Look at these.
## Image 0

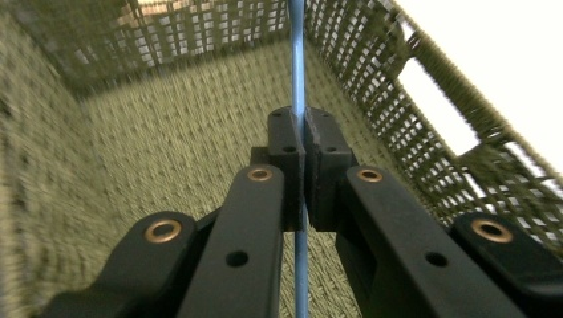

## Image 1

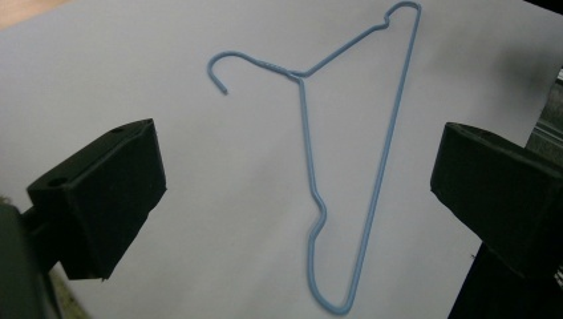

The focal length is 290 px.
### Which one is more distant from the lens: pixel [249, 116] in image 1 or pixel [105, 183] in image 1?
pixel [249, 116] in image 1

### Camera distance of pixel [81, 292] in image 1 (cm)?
18.6

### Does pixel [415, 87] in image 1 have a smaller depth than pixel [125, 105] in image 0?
no

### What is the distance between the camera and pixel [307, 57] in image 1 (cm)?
32.0

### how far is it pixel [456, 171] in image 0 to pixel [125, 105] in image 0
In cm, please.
28.9

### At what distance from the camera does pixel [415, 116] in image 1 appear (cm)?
28.8

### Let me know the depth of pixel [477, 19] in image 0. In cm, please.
40.1

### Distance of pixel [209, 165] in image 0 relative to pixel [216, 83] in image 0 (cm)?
9.2

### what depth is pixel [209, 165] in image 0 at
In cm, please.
25.3

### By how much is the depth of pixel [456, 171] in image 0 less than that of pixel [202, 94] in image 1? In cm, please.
6.8

